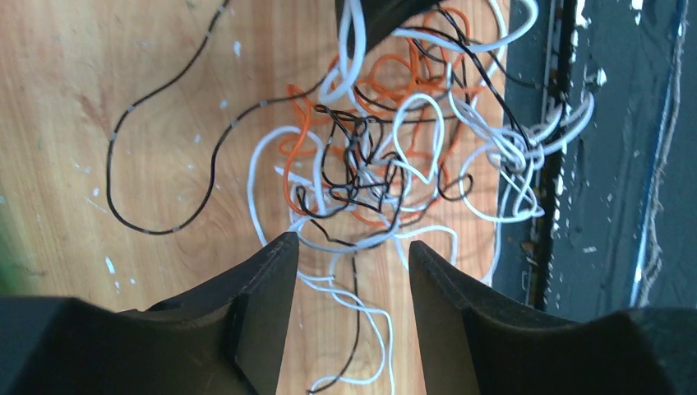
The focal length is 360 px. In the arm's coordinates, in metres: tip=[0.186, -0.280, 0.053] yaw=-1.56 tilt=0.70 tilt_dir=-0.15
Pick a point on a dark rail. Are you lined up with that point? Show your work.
Dark rail: at (592, 206)
Going straight down, the gripper lands at: (342, 220)
Gap right in the image ≈ 0.156 m
Gap up in the image ≈ 0.005 m
Image right, in the arm's axes = (cos(yaw), sin(yaw)) = (cos(-1.56), sin(-1.56)) = (0.011, -1.000)
Image up, in the arm's axes = (-sin(yaw), cos(yaw)) = (1.000, 0.011)
Move = gap right × image right + gap up × image up = 0.156 × (0.011, -1.000) + 0.005 × (1.000, 0.011) = (0.007, -0.156) m
New position = tip + move = (0.186, -0.280) + (0.007, -0.156) = (0.193, -0.436) m
Distance to move = √(0.007² + (-0.156)²) = 0.156 m
Lined up (within 0.02 m)? 0.156 ≥ 0.02, so no
